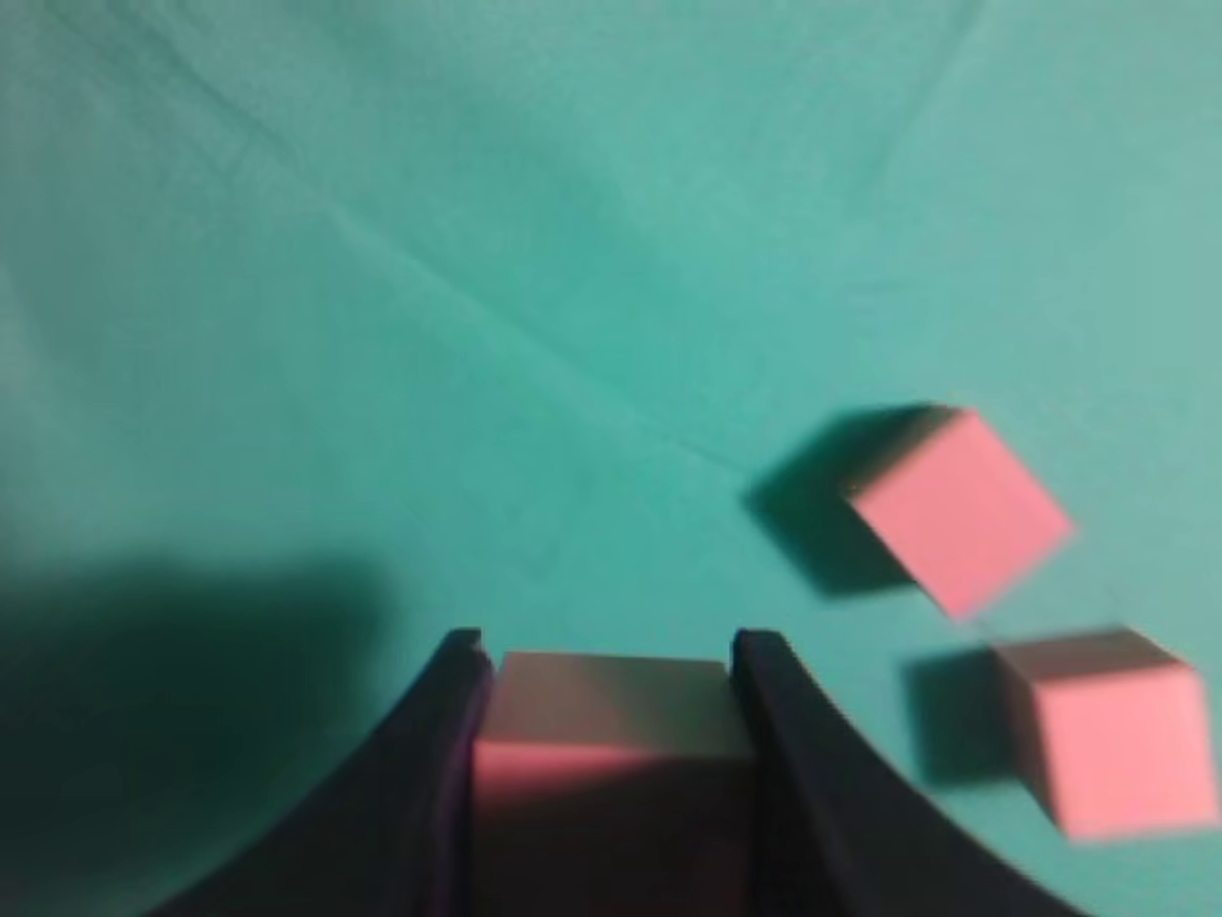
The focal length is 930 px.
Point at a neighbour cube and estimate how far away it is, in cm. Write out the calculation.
Location: (957, 507)
Opposite edges: (899, 559), (1015, 457)
Apparent size = √((1015 - 899)² + (559 - 457)²) = 154 px
Real size ≈ 3.0 cm
Distance = focal length · real size / apparent size = 930 · 3.0 / 154 = 18.1 cm
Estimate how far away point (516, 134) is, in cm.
22.1
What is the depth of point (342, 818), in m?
0.077
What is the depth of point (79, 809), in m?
0.239
